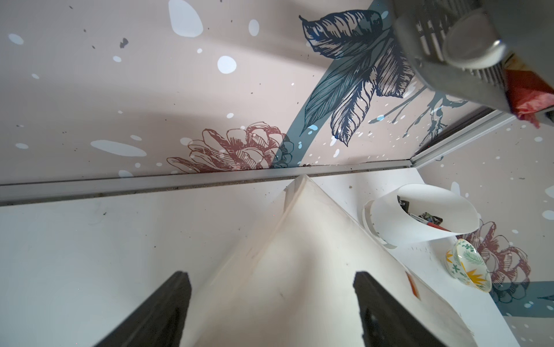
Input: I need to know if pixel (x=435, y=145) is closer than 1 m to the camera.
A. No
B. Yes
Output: B
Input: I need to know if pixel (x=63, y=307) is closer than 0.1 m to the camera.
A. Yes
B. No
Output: B
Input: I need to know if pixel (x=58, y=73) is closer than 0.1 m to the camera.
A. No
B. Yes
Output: A
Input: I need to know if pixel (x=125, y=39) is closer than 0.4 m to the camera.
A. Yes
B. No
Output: A
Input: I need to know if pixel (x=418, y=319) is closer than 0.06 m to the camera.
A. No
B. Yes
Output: A
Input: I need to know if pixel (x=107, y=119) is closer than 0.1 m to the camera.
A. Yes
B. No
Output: B
